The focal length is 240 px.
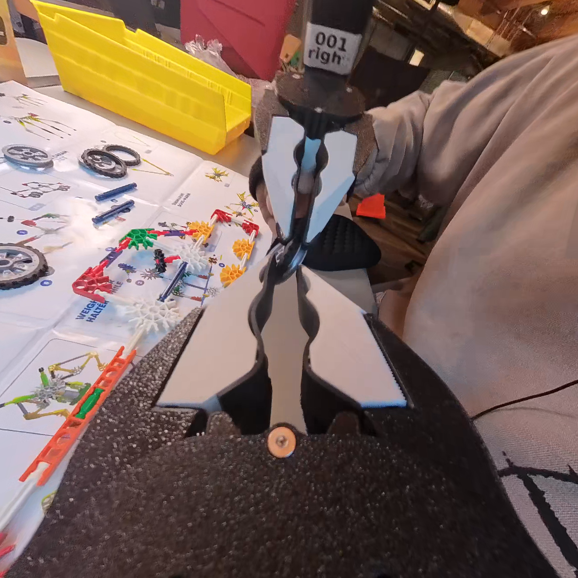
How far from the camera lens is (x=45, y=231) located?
0.22 meters

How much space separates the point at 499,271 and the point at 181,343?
0.804 ft

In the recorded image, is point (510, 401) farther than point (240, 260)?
No

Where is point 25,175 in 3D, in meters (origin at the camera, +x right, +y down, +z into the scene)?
(-0.278, -0.120, 0.256)

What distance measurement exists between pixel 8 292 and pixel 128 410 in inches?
7.78

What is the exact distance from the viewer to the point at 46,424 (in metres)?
0.14

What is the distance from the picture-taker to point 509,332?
181 millimetres

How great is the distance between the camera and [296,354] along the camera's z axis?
23.1cm

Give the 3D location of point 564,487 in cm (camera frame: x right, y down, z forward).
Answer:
(15.0, 10.8, 13.2)

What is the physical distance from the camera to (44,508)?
0.379 feet

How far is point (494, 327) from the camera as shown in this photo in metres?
0.19

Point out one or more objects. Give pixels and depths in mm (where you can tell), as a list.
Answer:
- printed instruction sheet [37, 306]: 175 mm
- small black toy wheel [292, 261]

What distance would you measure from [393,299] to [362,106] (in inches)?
8.94

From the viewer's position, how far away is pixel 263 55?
0.82 metres

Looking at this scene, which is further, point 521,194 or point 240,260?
point 240,260

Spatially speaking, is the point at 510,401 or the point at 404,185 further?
the point at 404,185

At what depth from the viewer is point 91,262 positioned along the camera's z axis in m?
0.21

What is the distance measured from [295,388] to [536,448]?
0.16 meters
